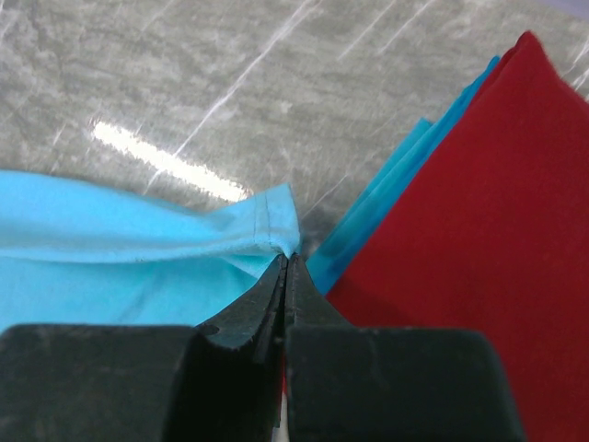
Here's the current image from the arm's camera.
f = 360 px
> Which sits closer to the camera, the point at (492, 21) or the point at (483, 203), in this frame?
point at (483, 203)
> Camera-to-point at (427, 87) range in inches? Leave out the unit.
9.2
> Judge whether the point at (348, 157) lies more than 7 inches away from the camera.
yes
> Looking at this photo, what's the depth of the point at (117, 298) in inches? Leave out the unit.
9.2
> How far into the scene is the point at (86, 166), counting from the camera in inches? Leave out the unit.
9.7
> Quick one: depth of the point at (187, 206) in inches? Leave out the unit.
9.4
